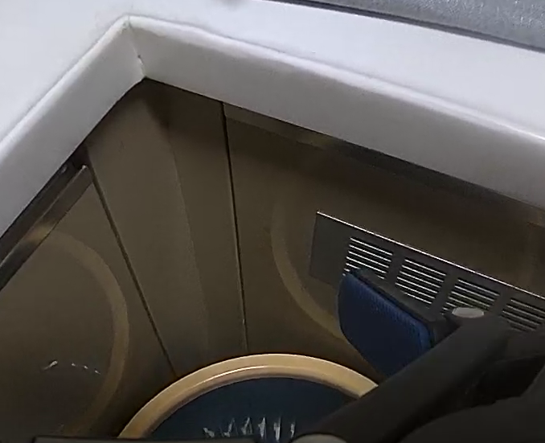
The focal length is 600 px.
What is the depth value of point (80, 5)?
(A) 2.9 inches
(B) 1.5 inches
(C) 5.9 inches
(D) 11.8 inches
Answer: (D) 11.8 inches
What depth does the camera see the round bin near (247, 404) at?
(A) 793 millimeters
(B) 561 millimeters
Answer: (B) 561 millimeters
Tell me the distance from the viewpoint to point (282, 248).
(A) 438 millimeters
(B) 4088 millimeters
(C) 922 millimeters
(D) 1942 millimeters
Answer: (A) 438 millimeters
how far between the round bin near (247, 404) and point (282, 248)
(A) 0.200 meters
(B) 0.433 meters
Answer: (A) 0.200 meters
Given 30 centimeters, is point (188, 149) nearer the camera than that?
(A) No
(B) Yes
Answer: (A) No
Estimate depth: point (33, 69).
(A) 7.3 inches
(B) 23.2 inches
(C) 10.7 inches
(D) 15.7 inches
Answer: (C) 10.7 inches
